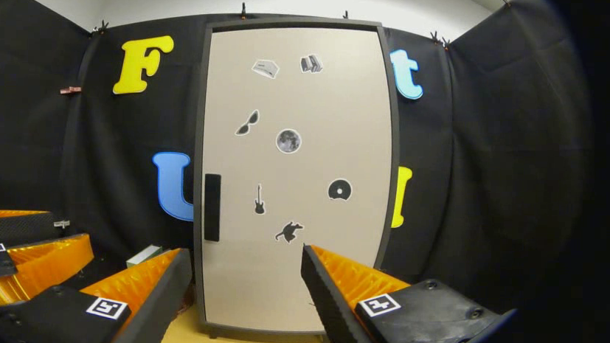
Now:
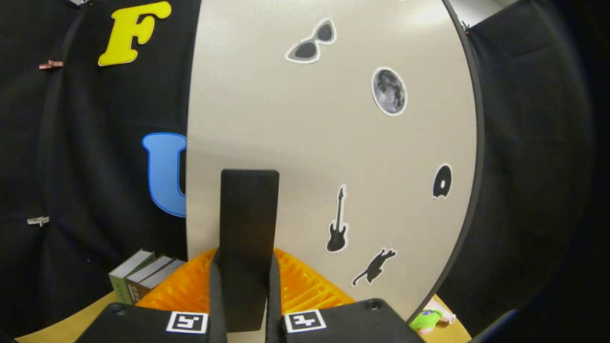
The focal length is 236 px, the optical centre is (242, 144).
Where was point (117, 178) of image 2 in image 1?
[131, 185]
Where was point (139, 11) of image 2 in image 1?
[146, 44]
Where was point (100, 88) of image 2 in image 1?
[115, 112]
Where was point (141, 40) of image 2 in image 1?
[150, 72]
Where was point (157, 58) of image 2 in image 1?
[163, 89]
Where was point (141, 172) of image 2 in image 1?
[151, 184]
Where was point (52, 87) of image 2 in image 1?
[73, 110]
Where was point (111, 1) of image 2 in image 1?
[121, 32]
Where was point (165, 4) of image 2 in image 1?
[168, 39]
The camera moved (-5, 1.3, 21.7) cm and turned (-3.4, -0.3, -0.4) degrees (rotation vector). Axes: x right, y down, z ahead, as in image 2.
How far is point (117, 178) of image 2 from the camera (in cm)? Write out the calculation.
Match in image 1: (131, 185)
Lens distortion: too large to triangulate
Depth by eye ≈ 67.3 cm
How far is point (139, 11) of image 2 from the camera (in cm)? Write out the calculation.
Match in image 1: (146, 44)
Lens distortion: too large to triangulate
Depth by eye ≈ 71.9 cm
